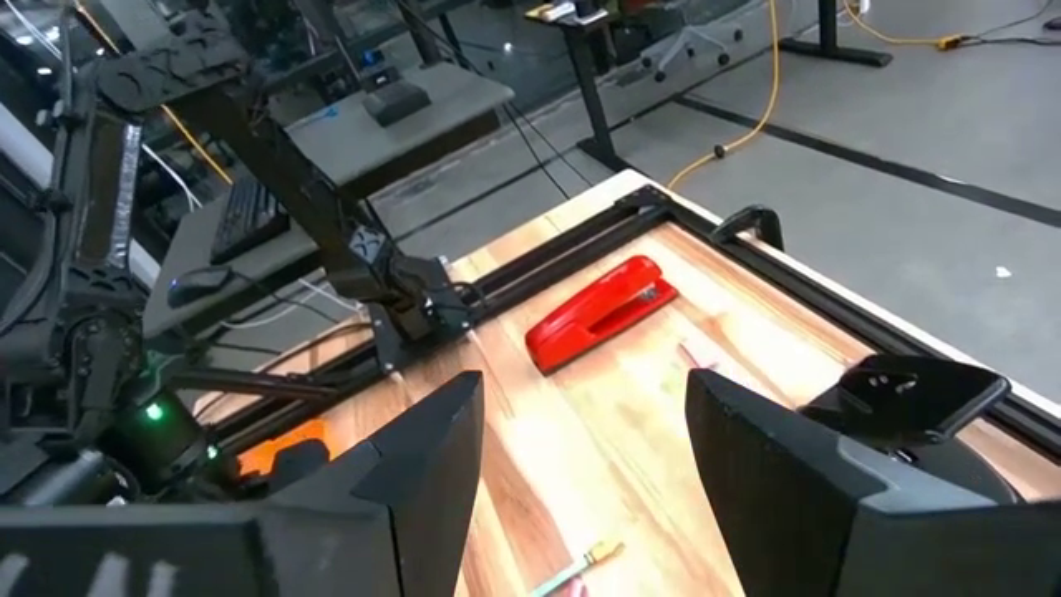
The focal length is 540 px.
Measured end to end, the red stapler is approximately 16.6 centimetres.
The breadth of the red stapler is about 6.0 centimetres.
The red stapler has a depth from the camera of 58.4 centimetres.
